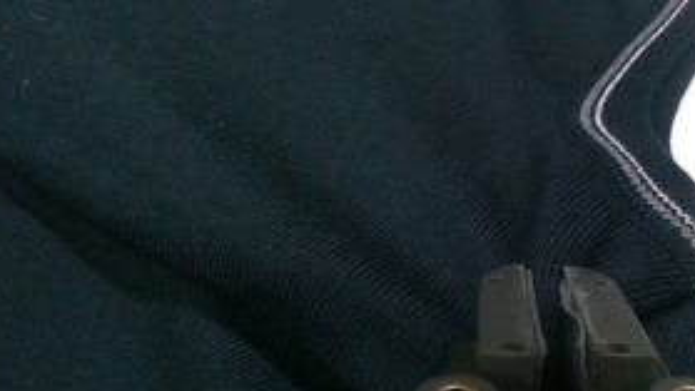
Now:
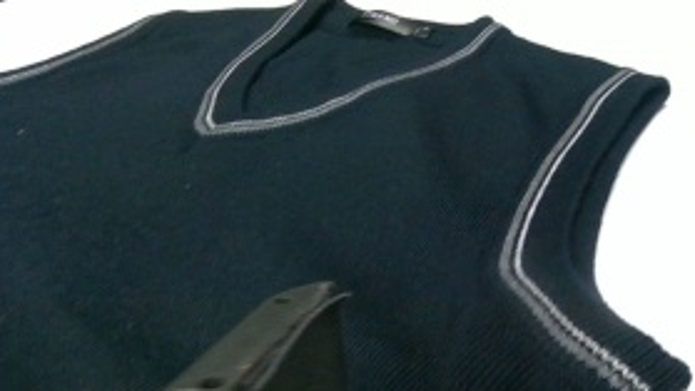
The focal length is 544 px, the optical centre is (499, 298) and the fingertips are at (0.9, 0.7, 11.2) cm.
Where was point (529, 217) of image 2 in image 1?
[608, 90]
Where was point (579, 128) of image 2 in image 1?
[662, 24]
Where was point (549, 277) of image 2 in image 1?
[632, 139]
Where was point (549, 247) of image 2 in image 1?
[630, 112]
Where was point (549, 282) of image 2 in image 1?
[633, 144]
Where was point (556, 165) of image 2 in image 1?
[637, 55]
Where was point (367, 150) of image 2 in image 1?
[444, 14]
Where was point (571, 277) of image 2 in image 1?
[654, 142]
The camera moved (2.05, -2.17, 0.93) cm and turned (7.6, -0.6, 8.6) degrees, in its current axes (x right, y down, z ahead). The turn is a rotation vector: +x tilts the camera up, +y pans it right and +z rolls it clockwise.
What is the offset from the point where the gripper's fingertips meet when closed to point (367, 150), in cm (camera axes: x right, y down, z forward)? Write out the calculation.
Same point in image 1: (444, 14)
Lens distortion: small
With the camera's turn undone = (444, 14) rotated by (-7.6, 0.6, -8.6) degrees = (418, 110)
Parallax in x = 418 - 367 = 51 px
Pixels from centre = 418 - 499 = -81 px
Depth = (focal length * move right - pixels from centre * move ahead) / parallax = (544 * 2.05 - (-81) * 0.93) / 51 = (1115.2 - (-75.33)) / 51 = 1190.53 / 51 = 23.3 cm
Right of the camera = (x - centre x) * depth / focal length = (367 - 499) * 23.3 / 544 = -5.7 cm
Down from the camera = (y - centre y) * depth / focal length = (150 - 298) * 23.3 / 544 = -6.3 cm
Offset = (right, down, depth) - fingertips = (-5.7, -6.3, 23.3) - (0.9, 0.7, 11.2) = (-6.6, -7.0, 12.1) cm
If I closed now, would that point be between the fingertips? no
